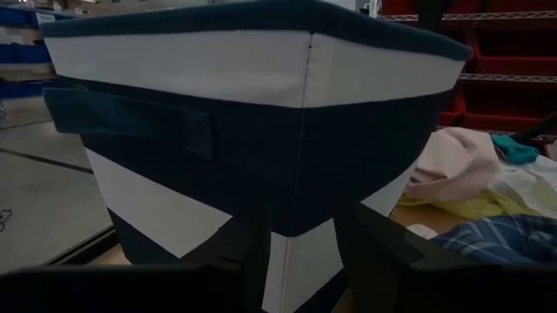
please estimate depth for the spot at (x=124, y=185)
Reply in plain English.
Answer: Looking through the camera, the spot at (x=124, y=185) is about 19.6 centimeters away.
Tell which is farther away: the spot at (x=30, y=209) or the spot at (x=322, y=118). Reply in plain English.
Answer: Comparing the spot at (x=322, y=118) and the spot at (x=30, y=209), the more distant object is the spot at (x=30, y=209).
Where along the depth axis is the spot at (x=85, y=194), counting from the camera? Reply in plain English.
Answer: The range from the camera to the spot at (x=85, y=194) is 209.7 centimeters.
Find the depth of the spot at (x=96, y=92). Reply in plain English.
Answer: The depth of the spot at (x=96, y=92) is 15.8 centimeters.
